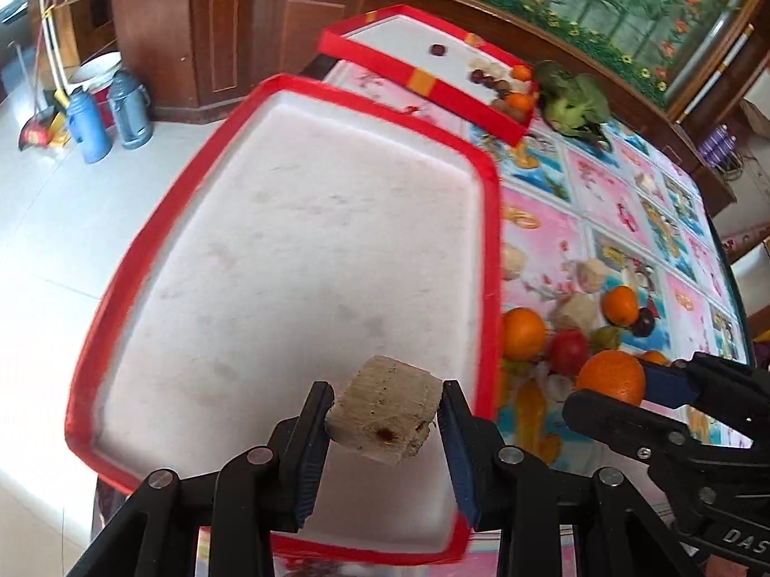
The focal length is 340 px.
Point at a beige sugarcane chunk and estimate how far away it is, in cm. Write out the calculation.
Position in the image: (383, 417)
Edges: (340, 394), (430, 426)
Apparent size = √((430 − 340)² + (426 − 394)²) = 96 px
Actual size ≈ 2.9 cm
Distance = focal length × actual size / apparent size = 340 × 2.9 / 96 = 10.3 cm
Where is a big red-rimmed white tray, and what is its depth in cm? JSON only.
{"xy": [301, 249], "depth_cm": 20.1}
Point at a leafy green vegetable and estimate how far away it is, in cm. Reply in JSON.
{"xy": [572, 99], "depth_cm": 34.7}
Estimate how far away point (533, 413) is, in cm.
20.6
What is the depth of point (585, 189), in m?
0.34
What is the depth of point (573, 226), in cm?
30.3
